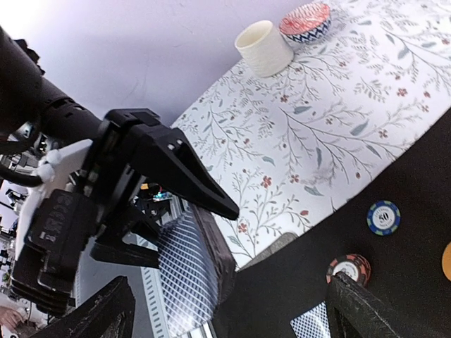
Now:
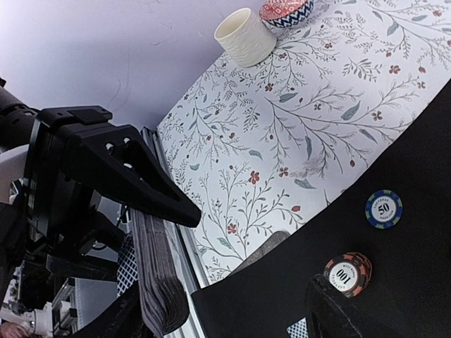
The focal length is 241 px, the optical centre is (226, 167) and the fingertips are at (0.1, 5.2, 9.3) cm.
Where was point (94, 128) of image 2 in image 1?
[156, 130]
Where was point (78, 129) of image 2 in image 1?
[147, 129]
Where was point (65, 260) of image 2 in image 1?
[112, 247]
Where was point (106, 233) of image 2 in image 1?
[142, 224]
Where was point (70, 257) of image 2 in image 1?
[116, 245]
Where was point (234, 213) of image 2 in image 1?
[245, 213]
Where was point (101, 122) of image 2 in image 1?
[157, 124]
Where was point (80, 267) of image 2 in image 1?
[125, 254]
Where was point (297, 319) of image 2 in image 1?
[300, 313]
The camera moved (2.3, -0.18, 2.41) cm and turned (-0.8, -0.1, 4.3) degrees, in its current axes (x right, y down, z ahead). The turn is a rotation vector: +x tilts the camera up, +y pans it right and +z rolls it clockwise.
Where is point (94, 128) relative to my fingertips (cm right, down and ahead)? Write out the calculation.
Match in image 1: (156, 130)
Lens distortion: too large to triangulate
Estimated depth ≈ 11.4 cm
Right of the camera ≈ -7.1 cm
Down from the camera ≈ -2.1 cm
From the fingertips = (right, down, depth) - fingertips = (-7.1, -2.1, 11.4) - (0.1, 5.2, 9.3) = (-7.2, -7.3, 2.1) cm
Is that point where the fingertips would close? no
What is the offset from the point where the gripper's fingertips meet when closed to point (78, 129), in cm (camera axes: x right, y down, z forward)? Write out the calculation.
Match in image 1: (147, 129)
Lens distortion: too large to triangulate
Estimated depth ≈ 10.2 cm
Right of the camera ≈ -7.3 cm
Down from the camera ≈ -1.9 cm
From the fingertips = (right, down, depth) - fingertips = (-7.3, -1.9, 10.2) - (0.1, 5.2, 9.3) = (-7.4, -7.1, 0.9) cm
Is that point where the fingertips would close? no
